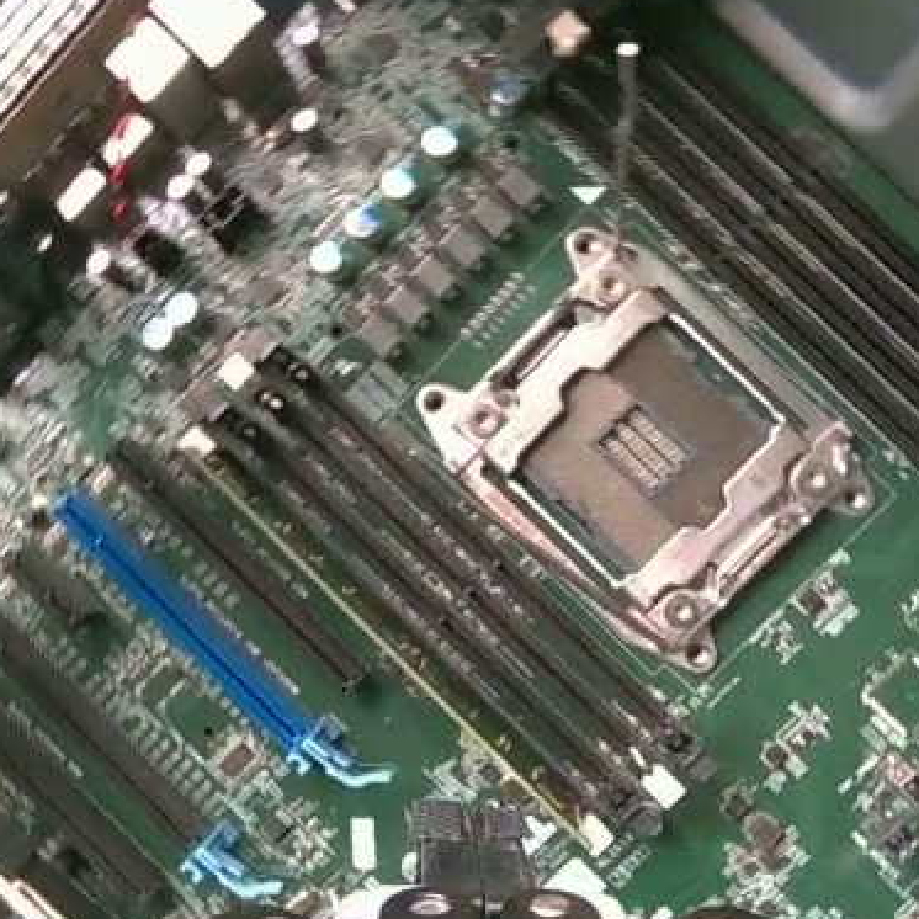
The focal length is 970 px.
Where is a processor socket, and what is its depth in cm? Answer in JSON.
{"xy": [636, 439], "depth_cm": 24.9}
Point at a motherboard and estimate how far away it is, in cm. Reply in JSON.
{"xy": [533, 459], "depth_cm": 25.0}
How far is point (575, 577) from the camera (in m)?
0.247
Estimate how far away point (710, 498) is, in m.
0.245
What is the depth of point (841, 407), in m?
0.245
